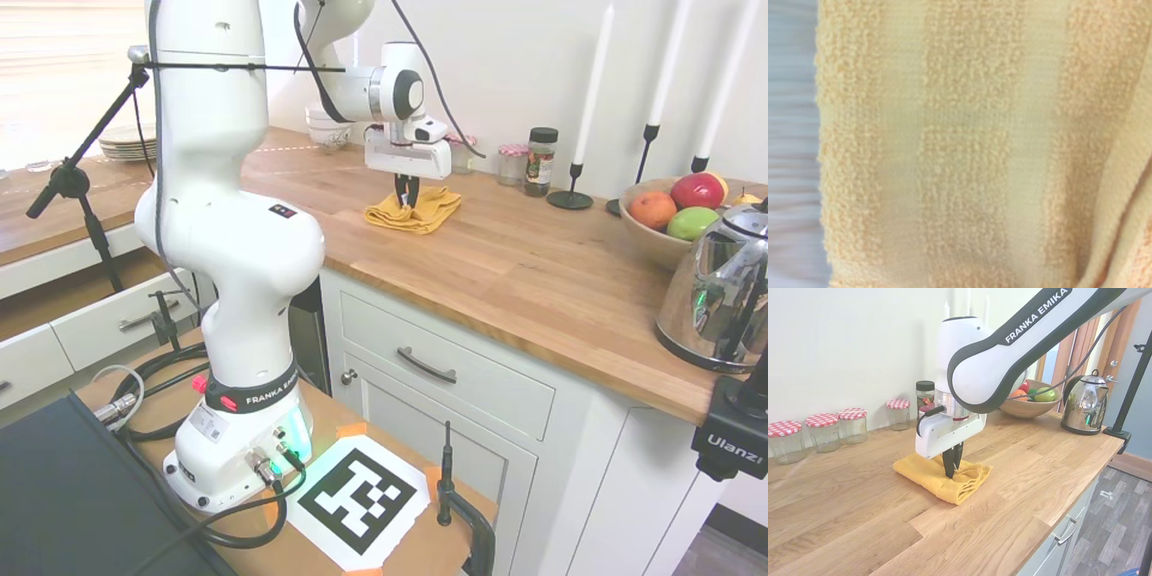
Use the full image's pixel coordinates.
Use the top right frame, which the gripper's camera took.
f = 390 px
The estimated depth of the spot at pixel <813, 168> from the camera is 13.5 cm.
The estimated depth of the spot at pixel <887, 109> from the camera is 13.6 cm.
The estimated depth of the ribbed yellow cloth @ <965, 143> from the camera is 13.8 cm.
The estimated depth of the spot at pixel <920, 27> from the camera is 13.4 cm.
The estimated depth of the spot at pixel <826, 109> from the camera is 13.5 cm.
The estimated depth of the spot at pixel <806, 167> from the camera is 13.5 cm.
